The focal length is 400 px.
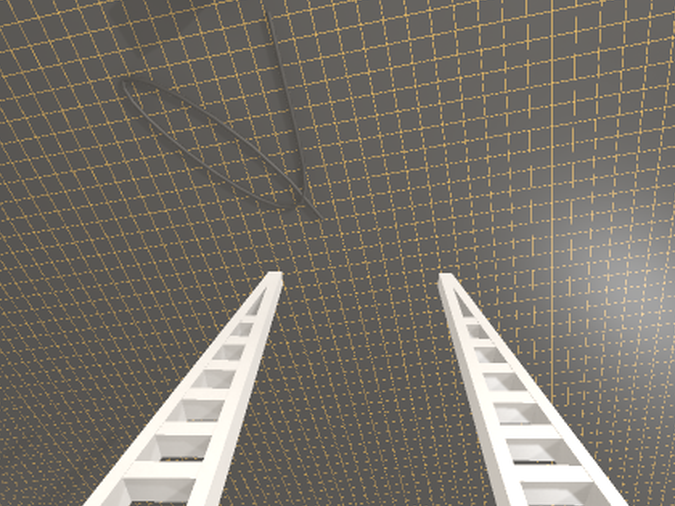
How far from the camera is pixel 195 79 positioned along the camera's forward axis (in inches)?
10.94

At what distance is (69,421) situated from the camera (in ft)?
1.616

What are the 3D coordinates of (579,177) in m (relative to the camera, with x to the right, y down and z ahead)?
(0.183, -0.058, 0.287)

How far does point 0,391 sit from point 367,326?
1.318ft

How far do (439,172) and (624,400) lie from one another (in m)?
0.309

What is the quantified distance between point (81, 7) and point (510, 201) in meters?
0.332

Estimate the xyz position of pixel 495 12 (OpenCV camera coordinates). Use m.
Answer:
(0.102, -0.156, 0.235)

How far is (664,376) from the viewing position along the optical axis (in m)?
0.381

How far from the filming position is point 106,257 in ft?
1.209

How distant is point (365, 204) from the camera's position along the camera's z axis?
316 mm

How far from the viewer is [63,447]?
518 millimetres

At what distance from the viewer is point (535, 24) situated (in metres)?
0.236

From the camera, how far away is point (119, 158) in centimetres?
31.6

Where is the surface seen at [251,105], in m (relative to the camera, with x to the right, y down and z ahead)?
(-0.061, -0.109, 0.283)

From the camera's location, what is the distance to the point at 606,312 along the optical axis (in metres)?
0.349
